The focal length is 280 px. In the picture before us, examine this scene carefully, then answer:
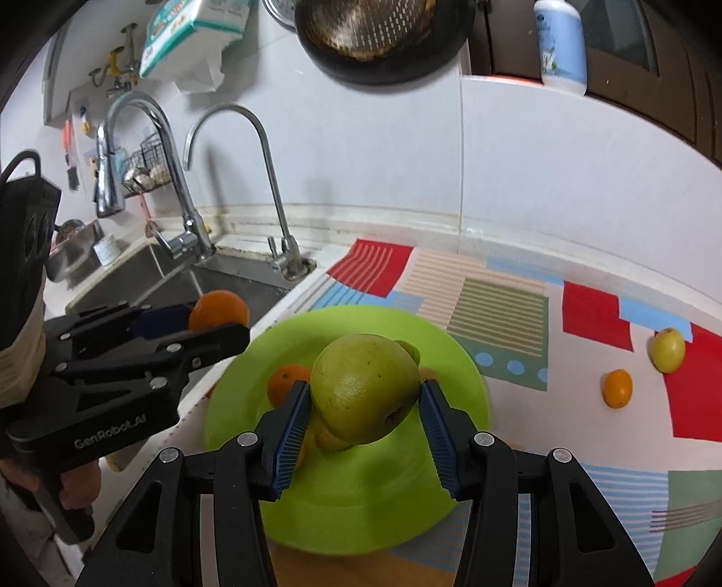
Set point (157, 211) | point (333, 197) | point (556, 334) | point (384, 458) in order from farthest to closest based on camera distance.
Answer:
point (157, 211), point (333, 197), point (556, 334), point (384, 458)

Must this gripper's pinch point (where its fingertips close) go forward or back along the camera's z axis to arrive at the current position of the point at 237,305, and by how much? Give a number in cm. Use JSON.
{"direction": "forward", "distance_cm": 2.0}

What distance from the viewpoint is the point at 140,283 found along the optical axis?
1.626 ft

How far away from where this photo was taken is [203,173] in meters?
0.506

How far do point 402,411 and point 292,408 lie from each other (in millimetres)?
44

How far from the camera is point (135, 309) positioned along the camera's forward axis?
0.131 meters

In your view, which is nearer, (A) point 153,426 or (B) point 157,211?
(A) point 153,426

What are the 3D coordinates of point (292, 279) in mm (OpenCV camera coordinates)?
(-107, -46, 398)

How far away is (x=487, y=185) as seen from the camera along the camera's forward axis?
0.290 metres

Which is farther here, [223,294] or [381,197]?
[381,197]

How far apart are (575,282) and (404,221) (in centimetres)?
25.0

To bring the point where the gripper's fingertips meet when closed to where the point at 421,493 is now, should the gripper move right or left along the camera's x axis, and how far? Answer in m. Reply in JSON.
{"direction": "right", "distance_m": 0.033}

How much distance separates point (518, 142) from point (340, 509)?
379 millimetres

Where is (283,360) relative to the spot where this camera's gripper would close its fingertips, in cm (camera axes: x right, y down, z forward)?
(-7.6, 0.9, 11.6)

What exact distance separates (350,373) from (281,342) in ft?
0.553

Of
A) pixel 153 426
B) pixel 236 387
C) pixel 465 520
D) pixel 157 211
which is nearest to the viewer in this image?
pixel 153 426

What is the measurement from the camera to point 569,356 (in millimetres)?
218

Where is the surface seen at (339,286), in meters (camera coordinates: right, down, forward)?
(-0.030, -0.029, 0.329)

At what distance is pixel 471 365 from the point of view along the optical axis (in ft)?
0.680

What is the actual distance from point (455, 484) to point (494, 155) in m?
0.328

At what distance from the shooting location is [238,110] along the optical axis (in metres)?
0.227

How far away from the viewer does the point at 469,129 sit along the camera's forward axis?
256 millimetres

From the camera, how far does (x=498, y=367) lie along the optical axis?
0.223 m

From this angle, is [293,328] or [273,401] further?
[293,328]

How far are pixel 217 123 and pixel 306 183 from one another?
0.833 feet

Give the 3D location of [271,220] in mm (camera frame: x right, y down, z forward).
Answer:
(-175, -168, 480)

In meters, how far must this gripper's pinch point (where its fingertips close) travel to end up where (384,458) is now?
0.079
